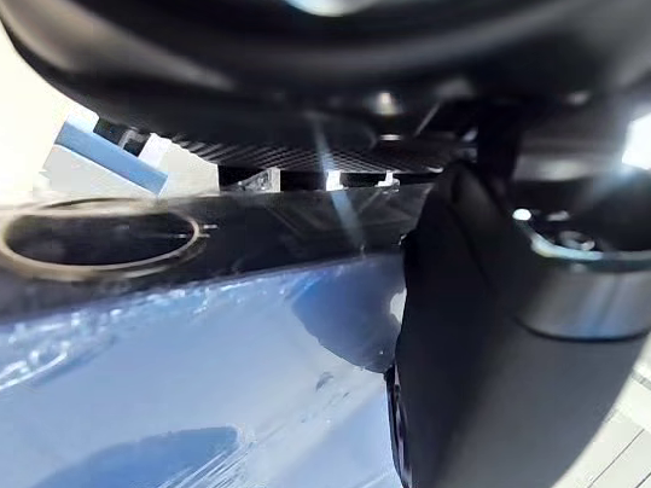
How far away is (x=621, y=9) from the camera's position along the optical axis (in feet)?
0.126

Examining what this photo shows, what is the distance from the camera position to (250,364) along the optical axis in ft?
0.227

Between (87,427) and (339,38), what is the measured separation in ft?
0.238

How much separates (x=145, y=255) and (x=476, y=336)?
55mm

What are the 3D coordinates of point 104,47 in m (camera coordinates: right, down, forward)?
(-0.028, -0.025, 0.047)

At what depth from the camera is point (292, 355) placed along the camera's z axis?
7.2cm

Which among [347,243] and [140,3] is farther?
[347,243]

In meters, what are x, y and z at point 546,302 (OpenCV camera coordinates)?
(0.028, 0.007, 0.045)

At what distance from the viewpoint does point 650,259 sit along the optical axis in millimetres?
42

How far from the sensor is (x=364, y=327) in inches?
2.99

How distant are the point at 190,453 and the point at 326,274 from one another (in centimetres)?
4.8

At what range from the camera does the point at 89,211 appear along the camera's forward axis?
6.9 cm

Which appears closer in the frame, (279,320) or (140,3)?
(140,3)

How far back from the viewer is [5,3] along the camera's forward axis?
0.045m

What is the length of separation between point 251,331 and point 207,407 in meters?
0.019

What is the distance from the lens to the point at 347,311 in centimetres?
7.2

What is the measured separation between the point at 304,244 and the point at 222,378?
0.030 metres

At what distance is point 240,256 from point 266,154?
22 millimetres

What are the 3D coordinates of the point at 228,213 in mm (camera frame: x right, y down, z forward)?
(-20, -6, 74)

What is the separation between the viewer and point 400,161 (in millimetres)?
66

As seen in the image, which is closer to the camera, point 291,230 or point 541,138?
point 541,138
